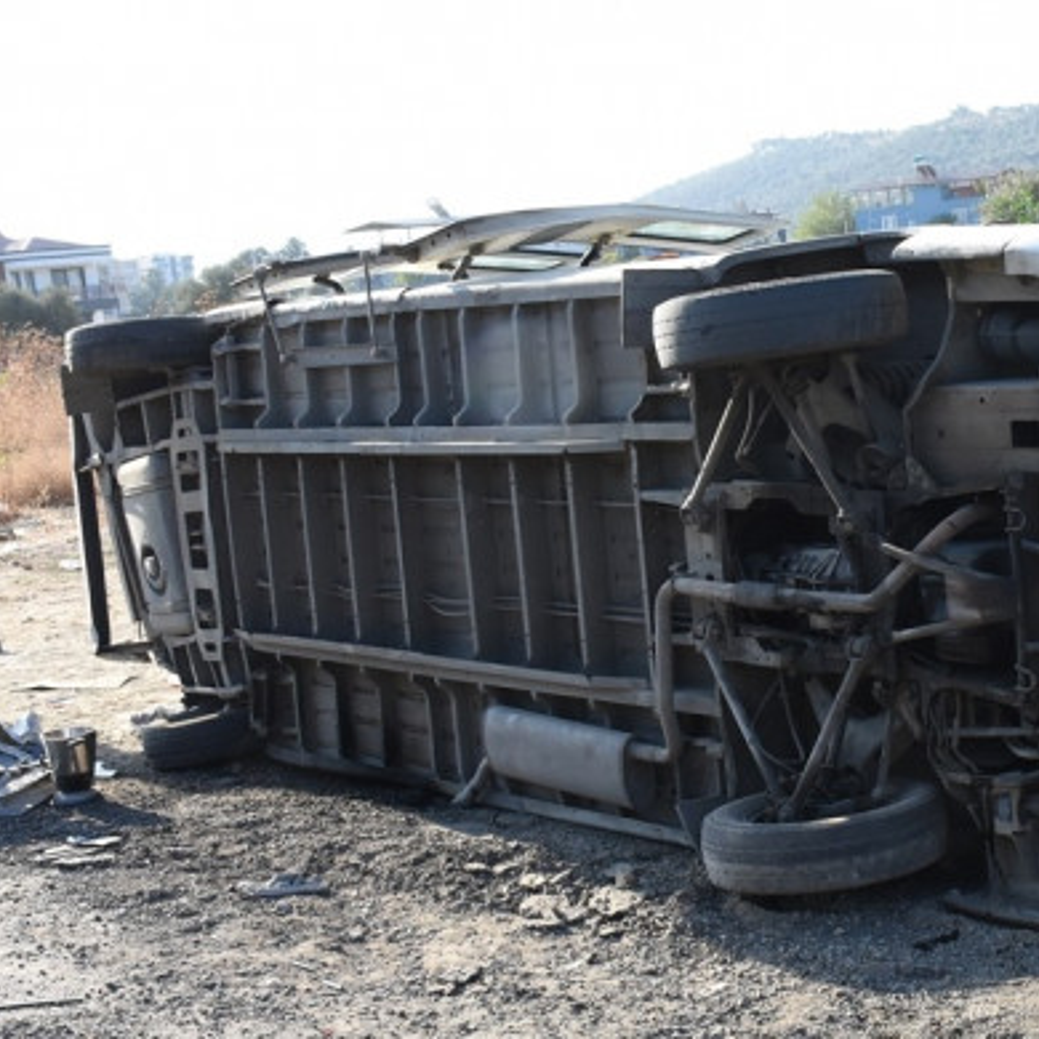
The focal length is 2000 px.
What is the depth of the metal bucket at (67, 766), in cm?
815.6
